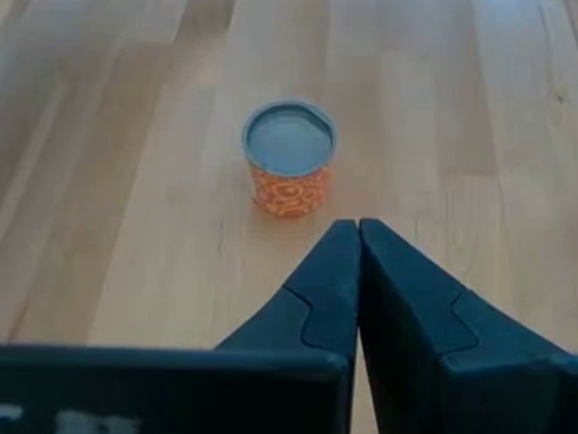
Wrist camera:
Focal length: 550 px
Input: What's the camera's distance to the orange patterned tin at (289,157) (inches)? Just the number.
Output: 14.8
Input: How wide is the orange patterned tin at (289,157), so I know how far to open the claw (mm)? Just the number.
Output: 57
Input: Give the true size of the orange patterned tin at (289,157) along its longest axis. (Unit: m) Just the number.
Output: 0.084
